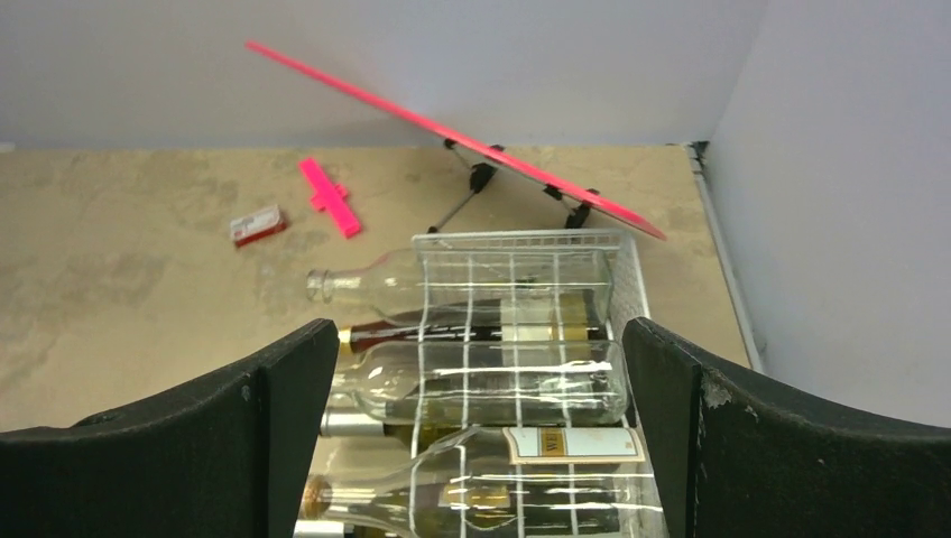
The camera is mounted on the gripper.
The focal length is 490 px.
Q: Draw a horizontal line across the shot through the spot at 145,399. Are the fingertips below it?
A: No.
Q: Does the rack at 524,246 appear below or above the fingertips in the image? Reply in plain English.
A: In the image, the rack at 524,246 is above the fingertips.
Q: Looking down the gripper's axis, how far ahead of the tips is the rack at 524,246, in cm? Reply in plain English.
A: Depth-wise, along the approach, the rack at 524,246 lies in front of the fingers by 23 centimeters.
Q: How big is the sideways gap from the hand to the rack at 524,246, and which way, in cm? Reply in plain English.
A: With respect to the gripper tips, the lateral displacement of the rack at 524,246 is 4 centimeters right.
